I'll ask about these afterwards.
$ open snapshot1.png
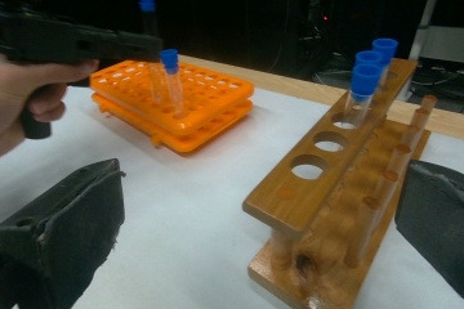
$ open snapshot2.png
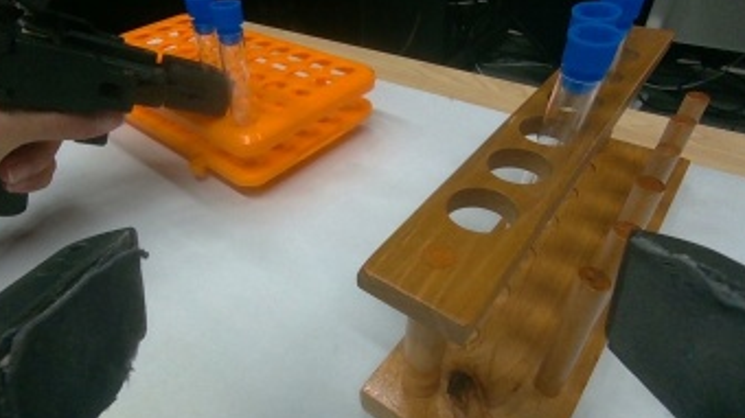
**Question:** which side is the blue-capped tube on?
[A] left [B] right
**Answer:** [A]

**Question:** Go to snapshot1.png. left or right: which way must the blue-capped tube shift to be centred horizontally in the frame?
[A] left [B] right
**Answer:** [A]

